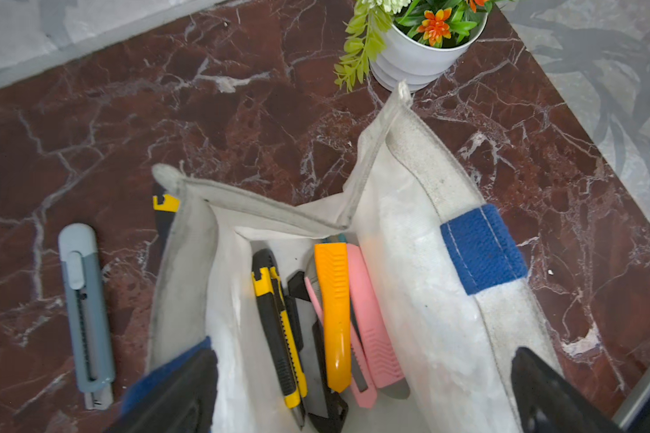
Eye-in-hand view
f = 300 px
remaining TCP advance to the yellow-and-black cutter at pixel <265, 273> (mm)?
172 mm
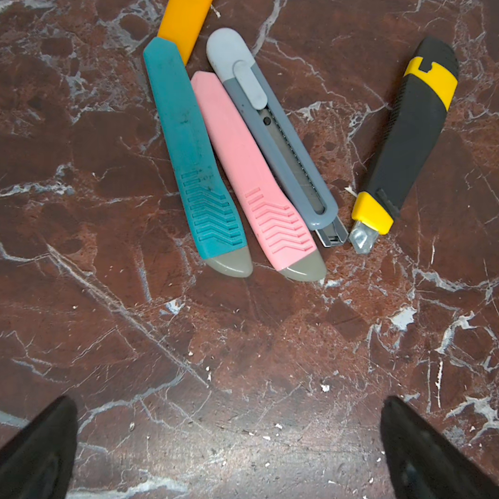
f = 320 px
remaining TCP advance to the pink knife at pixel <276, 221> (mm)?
136 mm
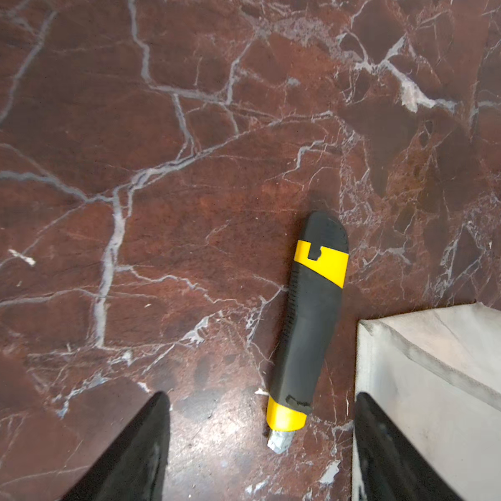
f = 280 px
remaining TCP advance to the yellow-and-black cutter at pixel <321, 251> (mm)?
102 mm
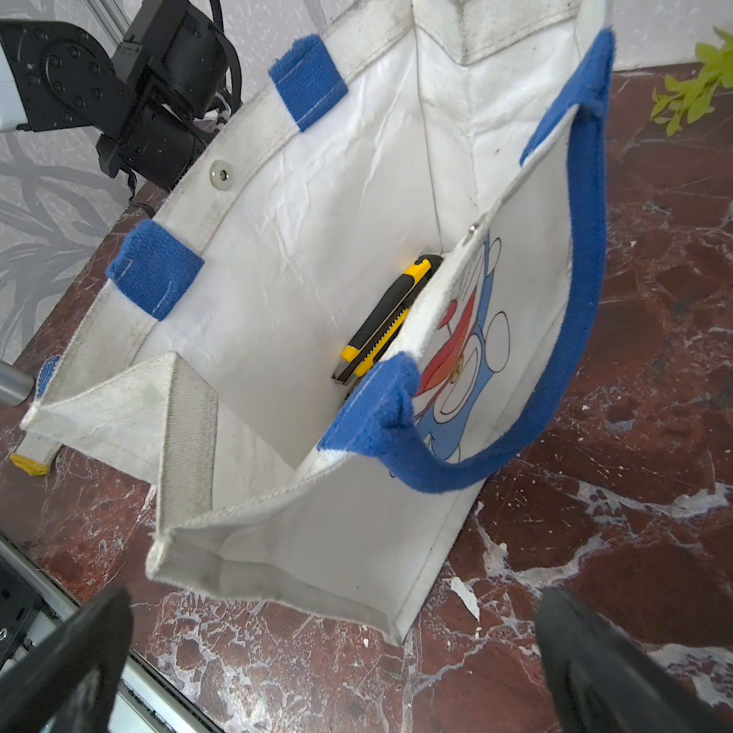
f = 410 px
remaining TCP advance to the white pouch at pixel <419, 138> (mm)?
286 mm
